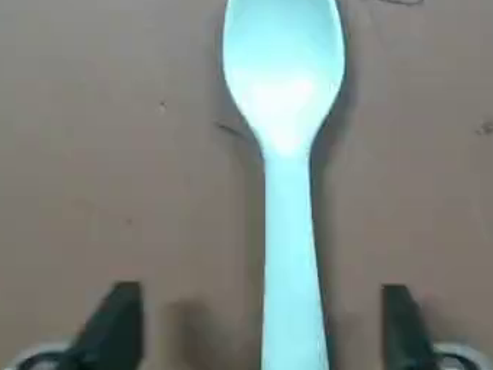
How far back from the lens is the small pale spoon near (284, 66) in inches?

6.0

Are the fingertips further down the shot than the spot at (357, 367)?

no

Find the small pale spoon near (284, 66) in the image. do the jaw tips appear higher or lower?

lower

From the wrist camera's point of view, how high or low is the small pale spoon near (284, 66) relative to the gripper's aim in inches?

2.6 up

